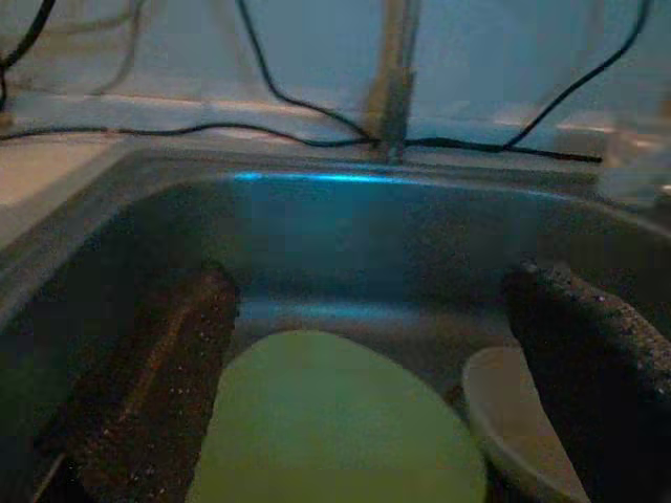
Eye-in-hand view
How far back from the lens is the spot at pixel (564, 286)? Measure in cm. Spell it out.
eight centimetres
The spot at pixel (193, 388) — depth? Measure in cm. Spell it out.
seven centimetres
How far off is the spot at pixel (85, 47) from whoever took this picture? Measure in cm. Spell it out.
forty-three centimetres
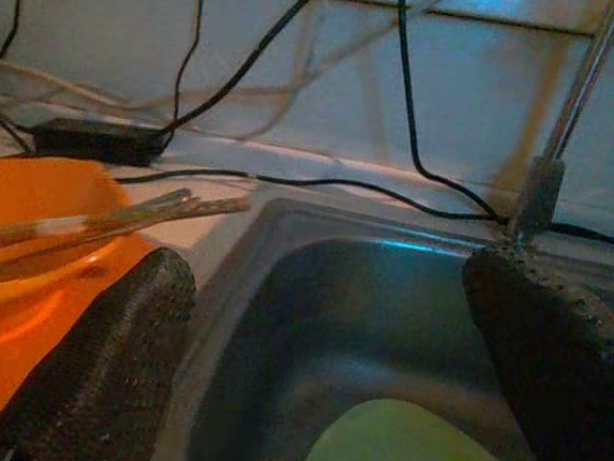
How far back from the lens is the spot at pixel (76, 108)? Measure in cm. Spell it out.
fifty-two centimetres
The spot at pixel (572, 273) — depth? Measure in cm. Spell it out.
forty-one centimetres
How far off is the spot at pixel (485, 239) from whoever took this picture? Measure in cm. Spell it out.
forty-five centimetres
